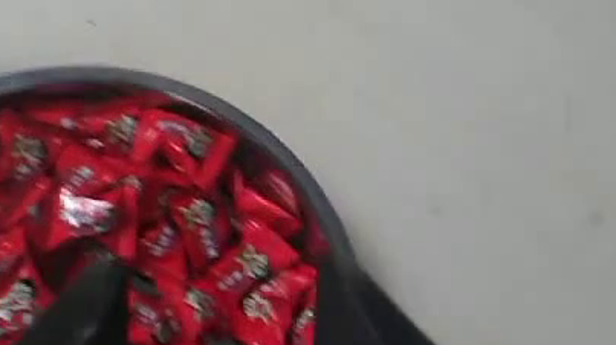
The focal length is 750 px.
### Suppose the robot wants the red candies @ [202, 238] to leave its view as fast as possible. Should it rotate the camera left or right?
Right.

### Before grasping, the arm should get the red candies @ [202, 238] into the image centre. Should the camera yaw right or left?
Left.

